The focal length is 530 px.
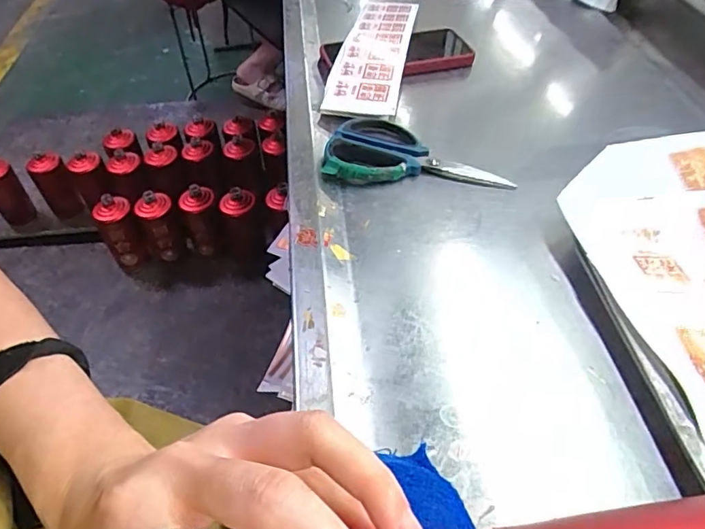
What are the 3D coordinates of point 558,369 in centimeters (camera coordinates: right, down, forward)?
(13.0, 6.6, 34.4)

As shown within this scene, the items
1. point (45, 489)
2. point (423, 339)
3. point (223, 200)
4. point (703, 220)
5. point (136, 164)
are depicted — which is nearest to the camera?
point (45, 489)

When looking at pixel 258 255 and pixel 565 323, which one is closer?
pixel 565 323

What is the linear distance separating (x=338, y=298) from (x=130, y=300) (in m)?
0.927

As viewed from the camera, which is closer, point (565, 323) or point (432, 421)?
point (432, 421)

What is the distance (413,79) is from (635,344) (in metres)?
0.396

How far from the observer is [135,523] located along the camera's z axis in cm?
15.6

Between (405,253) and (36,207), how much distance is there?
1.285 meters

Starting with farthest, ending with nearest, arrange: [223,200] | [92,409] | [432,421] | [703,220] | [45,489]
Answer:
[223,200]
[703,220]
[432,421]
[92,409]
[45,489]

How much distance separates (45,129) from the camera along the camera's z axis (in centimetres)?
159.4

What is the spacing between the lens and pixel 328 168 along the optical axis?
46.9 cm

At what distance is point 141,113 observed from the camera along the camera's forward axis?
1730 mm

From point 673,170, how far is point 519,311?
17.5 centimetres

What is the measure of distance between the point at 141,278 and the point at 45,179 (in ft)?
1.327

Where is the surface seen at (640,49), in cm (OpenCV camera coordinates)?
(40.6, -30.4, 77.9)

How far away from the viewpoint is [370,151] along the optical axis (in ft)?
1.594

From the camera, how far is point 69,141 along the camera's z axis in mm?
1600

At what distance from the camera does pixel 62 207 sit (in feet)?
4.352

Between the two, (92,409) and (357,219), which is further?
(357,219)

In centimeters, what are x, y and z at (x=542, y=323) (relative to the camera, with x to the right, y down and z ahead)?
(12.7, 4.0, 36.6)

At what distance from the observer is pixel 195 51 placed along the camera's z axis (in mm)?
1976

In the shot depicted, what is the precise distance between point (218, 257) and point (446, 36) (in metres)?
0.699

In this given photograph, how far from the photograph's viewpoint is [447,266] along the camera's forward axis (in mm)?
398
